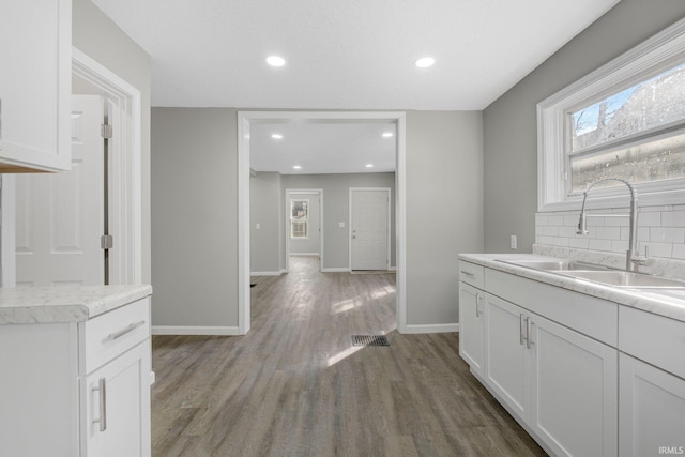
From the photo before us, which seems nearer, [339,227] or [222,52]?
[222,52]

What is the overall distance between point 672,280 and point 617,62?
1.21 metres

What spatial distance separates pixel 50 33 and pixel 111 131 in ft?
3.18

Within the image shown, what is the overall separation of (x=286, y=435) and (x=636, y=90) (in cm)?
274

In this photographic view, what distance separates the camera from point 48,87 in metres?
1.15

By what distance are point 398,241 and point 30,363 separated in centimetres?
286

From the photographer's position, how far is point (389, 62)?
2.30 m

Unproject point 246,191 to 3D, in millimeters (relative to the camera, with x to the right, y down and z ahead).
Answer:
(-1002, -392, 3225)

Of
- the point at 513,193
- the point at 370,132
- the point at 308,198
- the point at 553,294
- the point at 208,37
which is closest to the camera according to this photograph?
the point at 553,294

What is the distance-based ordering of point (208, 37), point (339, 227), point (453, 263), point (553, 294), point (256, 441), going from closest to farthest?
point (553, 294), point (256, 441), point (208, 37), point (453, 263), point (339, 227)

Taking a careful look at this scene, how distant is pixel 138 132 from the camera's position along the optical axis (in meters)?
2.11

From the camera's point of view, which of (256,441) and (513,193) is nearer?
(256,441)

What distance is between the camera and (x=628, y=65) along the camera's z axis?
167cm

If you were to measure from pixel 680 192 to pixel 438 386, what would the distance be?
5.62ft

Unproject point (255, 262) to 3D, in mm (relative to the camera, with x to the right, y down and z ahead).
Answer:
(-2055, 807, 7262)

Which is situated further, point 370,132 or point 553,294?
point 370,132

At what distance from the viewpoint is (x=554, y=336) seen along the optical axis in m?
1.37

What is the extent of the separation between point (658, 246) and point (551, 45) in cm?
147

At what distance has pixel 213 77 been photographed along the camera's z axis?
8.33 ft

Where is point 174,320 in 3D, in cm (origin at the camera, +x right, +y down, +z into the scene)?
(-172, 94, 316)

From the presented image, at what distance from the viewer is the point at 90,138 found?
1.96 meters

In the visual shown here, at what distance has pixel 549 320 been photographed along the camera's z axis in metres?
1.40

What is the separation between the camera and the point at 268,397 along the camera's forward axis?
2.03 m
